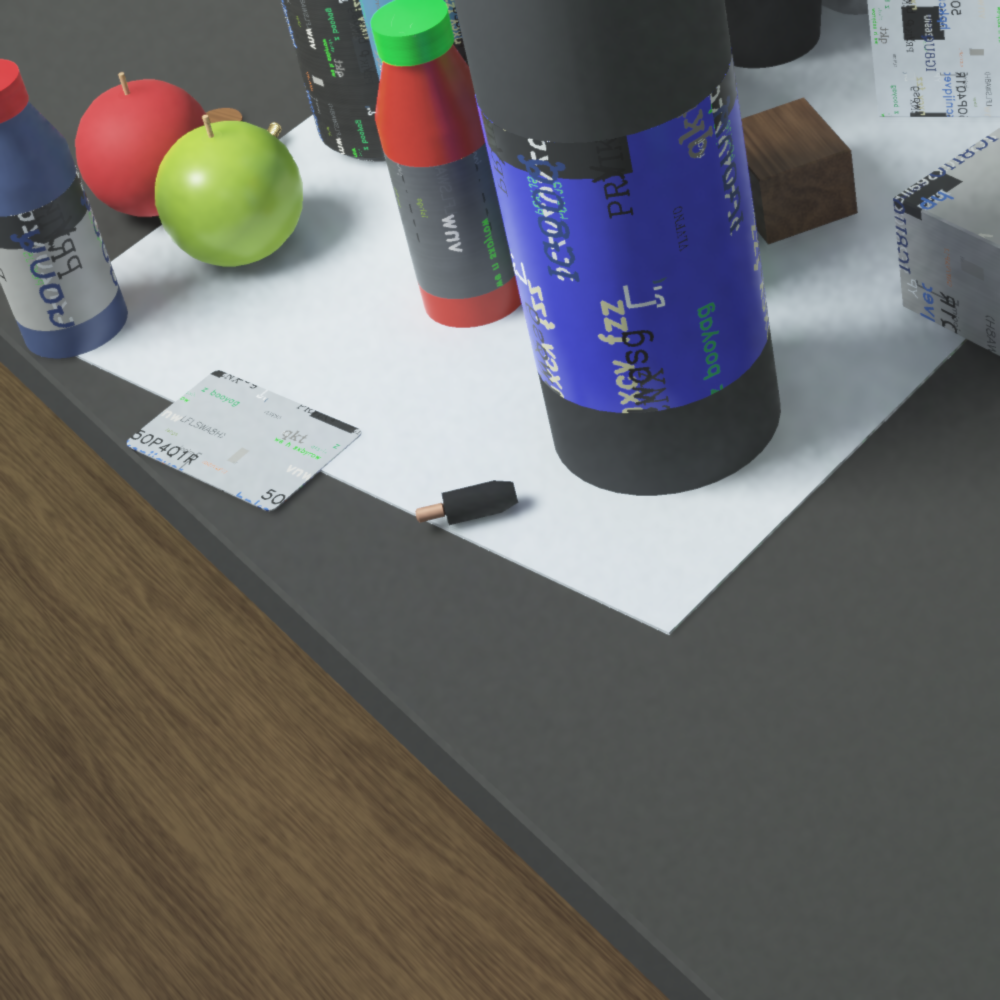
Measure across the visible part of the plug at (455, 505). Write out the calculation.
Physical size ≈ 3.8 cm
Endpoints: (416, 515), (515, 492)
Apparent size = sqrt((515 - 416)^2 + (515 - 492)^2) = 102 px
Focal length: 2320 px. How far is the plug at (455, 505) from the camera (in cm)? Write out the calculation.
Distance from the camera = focal length * physical size / apparent size = 2320 * 3.8 / 102 = 86.4 cm
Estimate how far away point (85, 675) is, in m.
1.81
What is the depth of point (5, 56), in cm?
121.3
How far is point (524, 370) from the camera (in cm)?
92.7
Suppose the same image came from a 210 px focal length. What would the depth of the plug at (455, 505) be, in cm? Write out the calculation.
Distance from the camera = focal length * physical size / apparent size = 210 * 3.8 / 102 = 7.8 cm
